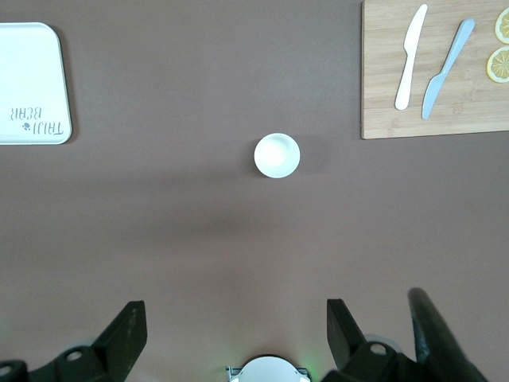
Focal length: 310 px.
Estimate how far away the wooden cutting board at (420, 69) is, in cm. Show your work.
Physical size ≈ 21.4 cm
Opposite edges: (363, 69), (485, 69)
Size in the image = 485 - 363 = 122 px
Depth = focal length × physical size / size in the image = 310 × 21.4 / 122 = 54.4 cm
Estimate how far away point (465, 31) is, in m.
0.525
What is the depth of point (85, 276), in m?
0.678
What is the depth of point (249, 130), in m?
0.592
